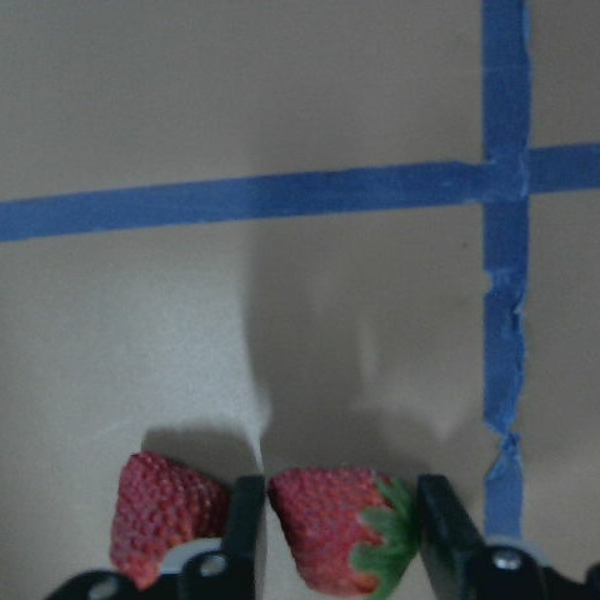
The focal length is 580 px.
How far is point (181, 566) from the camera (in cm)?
12.0
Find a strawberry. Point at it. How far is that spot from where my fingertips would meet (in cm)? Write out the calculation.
Where the fingertips would meet: pixel (341, 510), depth ~ 16.0 cm
Strawberry: pixel (349, 519), depth ~ 12.8 cm
Forward = object depth - fingertip depth = 12.8 - 16.0 = -3.2 cm
Right of the fingertips ~ -0.1 cm
Down from the fingertips ~ -1.0 cm
Total distance = sqrt(forward**2 + right**2 + down**2) = sqrt((-3.2)**2 + (-0.1)**2 + (-1.0)**2) = 3.4 cm
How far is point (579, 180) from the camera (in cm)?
12.5
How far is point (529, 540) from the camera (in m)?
0.153
